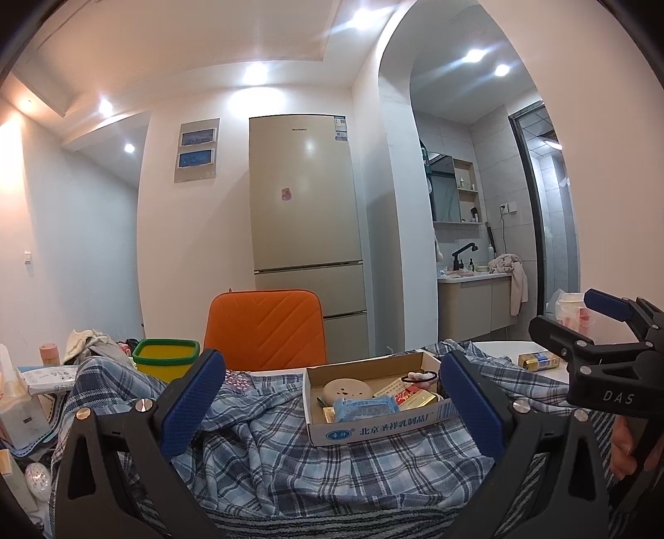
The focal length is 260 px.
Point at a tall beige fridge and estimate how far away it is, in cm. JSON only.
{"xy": [305, 229], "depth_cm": 117.6}
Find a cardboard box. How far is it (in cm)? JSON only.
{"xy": [379, 371], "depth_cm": 46.2}
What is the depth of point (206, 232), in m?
1.540
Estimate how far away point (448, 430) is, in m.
0.265
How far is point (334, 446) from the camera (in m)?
0.272
